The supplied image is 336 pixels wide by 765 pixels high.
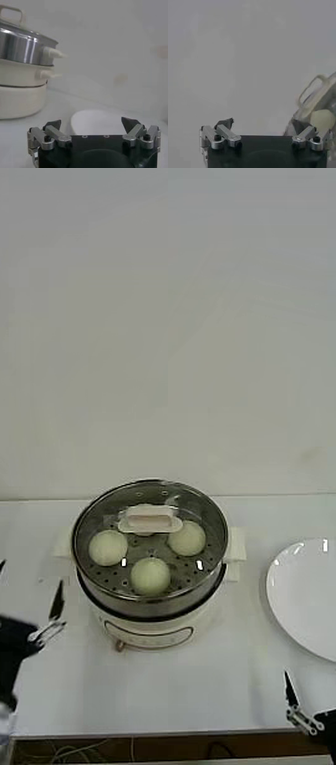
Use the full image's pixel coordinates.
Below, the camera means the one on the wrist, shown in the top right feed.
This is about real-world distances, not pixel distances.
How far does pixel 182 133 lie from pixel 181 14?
50.8cm

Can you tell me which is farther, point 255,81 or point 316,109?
point 255,81

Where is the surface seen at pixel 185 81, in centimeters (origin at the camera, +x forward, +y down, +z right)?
(66.7, -0.9, -29.3)

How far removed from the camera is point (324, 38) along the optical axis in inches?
25.31

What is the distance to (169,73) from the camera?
25.97 inches

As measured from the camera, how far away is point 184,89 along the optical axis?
2.192 feet

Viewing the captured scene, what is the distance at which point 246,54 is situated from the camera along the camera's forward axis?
662 millimetres

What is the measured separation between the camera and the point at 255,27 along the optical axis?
655 mm

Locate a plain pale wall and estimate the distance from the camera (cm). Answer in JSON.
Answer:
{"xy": [202, 55], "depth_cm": 66.1}

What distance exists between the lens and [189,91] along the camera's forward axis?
66.8cm

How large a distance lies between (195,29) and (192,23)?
0.100 ft

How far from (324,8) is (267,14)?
0.841ft

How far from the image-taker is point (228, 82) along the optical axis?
0.67 meters

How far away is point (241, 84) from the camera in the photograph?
66.5 centimetres

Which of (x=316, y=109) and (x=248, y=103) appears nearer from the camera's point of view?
(x=316, y=109)

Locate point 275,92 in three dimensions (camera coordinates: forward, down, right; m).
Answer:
(0.662, 0.037, 0.107)

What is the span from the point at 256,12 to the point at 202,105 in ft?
1.56

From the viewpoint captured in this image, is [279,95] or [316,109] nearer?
[316,109]
